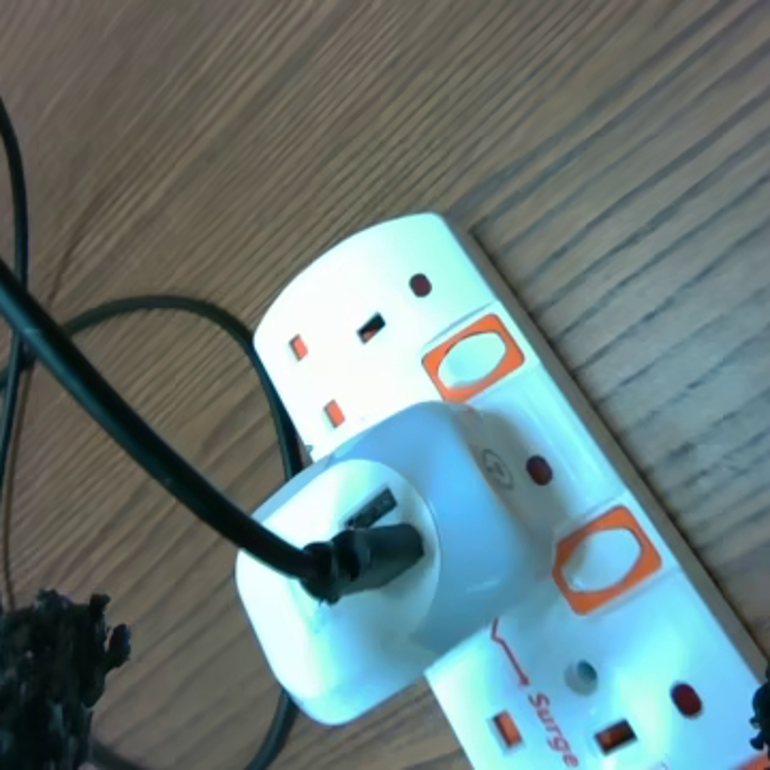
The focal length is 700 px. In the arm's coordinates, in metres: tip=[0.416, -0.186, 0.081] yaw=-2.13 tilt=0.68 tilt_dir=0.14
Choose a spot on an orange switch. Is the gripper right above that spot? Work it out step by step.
Orange switch: at (604, 561)
Where the gripper would land: (546, 578)
Error right in the picture: about 0.005 m
Error up in the picture: about 0.001 m
Picture right, in the arm's axes = (cos(yaw), sin(yaw)) = (cos(-2.13), sin(-2.13)) = (-0.531, -0.848)
Picture up, in the arm's axes = (-sin(yaw), cos(yaw)) = (0.848, -0.531)
Move = error right * picture right + error up * picture up = 0.005 * (-0.531, -0.848) + 0.001 * (0.848, -0.531) = (-0.002, -0.005) m
New position = tip + move = (0.416, -0.186) + (-0.002, -0.005) = (0.414, -0.191) m
Length of the move = sqrt((-0.002)^2 + (-0.005)^2) = 0.005 m
Lined up (within 0.02 m)? 0.005 < 0.02, so yes
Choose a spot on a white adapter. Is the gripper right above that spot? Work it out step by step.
White adapter: at (482, 546)
Where the gripper would land: (546, 578)
Error right in the picture: about -0.009 m
Error up in the picture: about 0.007 m
Picture right, in the arm's axes = (cos(yaw), sin(yaw)) = (cos(-2.13), sin(-2.13)) = (-0.531, -0.848)
Picture up, in the arm's axes = (-sin(yaw), cos(yaw)) = (0.848, -0.531)
Move = error right * picture right + error up * picture up = -0.009 * (-0.531, -0.848) + 0.007 * (0.848, -0.531) = (0.011, 0.004) m
New position = tip + move = (0.416, -0.186) + (0.011, 0.004) = (0.427, -0.182) m
Length of the move = sqrt(0.011^2 + 0.004^2) = 0.012 m
Lined up (within 0.02 m)? 0.012 < 0.02, so yes
